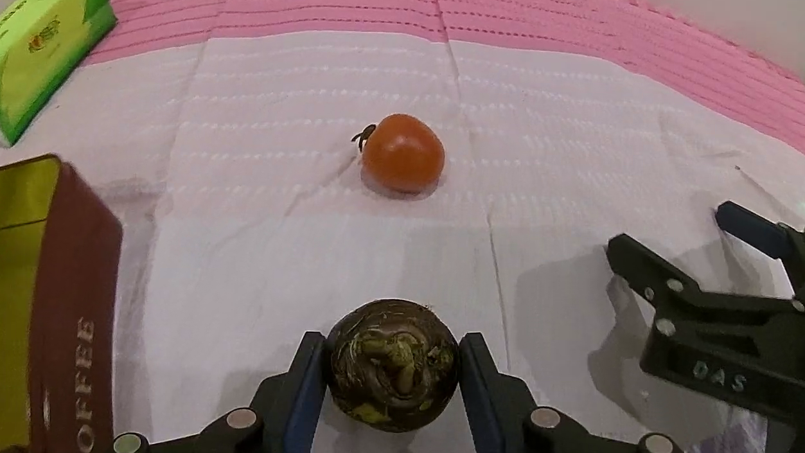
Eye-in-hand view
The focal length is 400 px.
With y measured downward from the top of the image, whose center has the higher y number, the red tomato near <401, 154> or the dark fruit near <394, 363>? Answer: the dark fruit
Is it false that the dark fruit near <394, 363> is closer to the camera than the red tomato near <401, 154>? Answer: no
